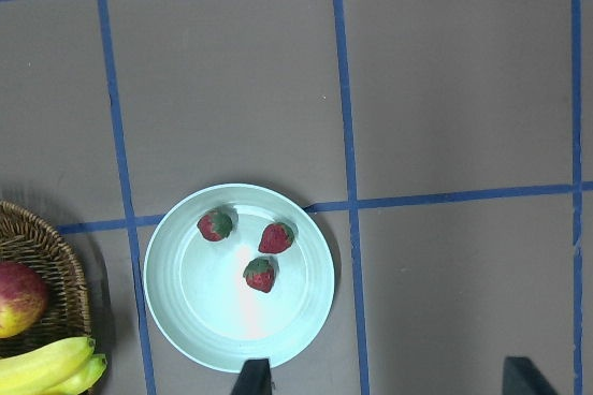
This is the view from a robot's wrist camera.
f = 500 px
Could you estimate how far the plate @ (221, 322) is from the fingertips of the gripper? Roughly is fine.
approx. 16 in
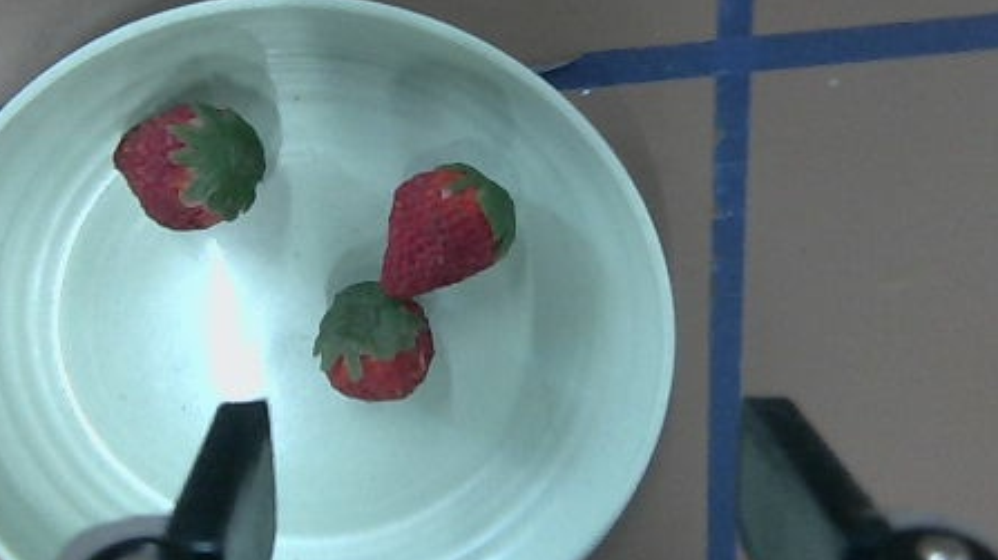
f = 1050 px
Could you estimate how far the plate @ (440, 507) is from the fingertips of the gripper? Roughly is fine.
approx. 6 in
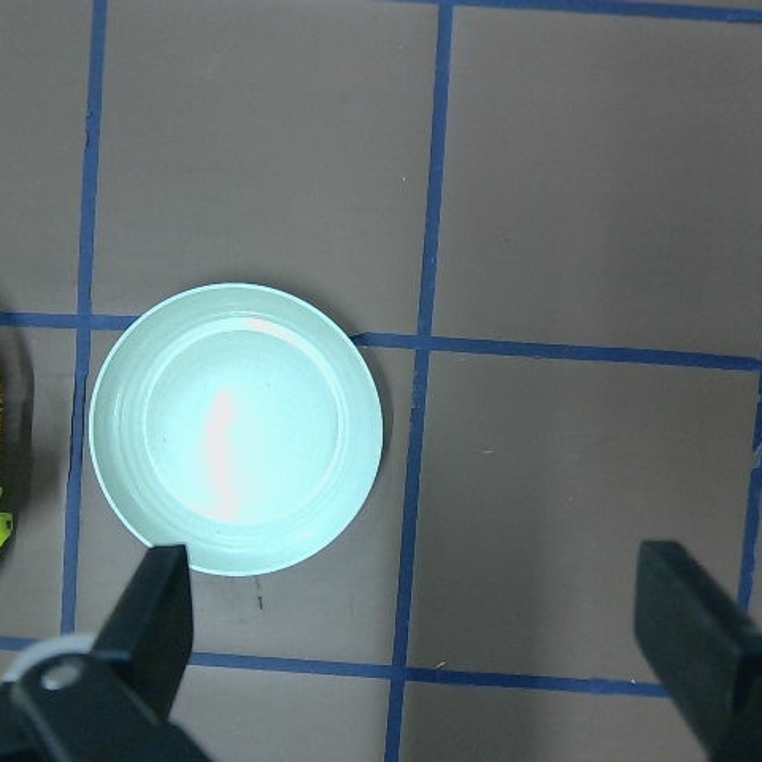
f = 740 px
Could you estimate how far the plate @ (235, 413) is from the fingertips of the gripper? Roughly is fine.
approx. 15 in
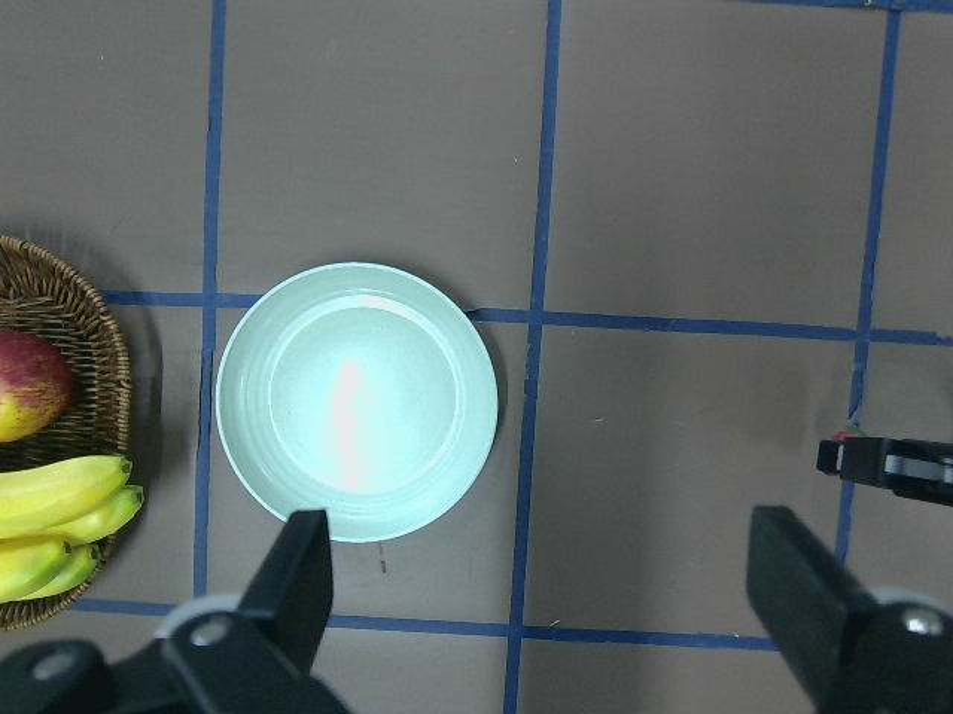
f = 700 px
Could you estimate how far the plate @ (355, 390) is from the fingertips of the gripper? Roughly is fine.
approx. 14 in
